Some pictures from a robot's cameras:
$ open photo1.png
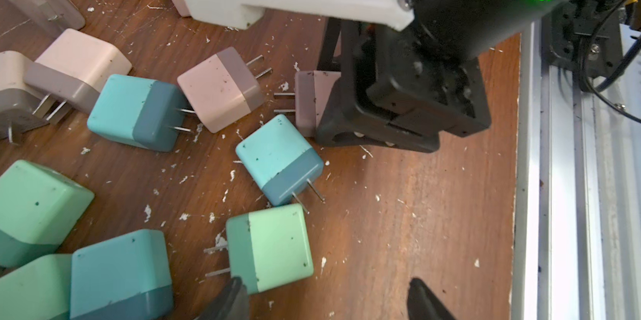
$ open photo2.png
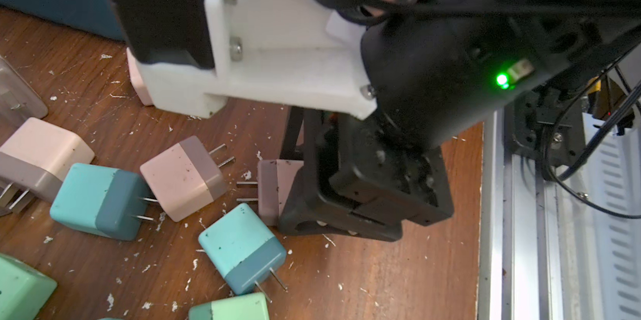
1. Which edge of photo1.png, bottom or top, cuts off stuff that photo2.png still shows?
Top
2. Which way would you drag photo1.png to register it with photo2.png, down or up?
Down
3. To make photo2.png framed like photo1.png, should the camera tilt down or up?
Down
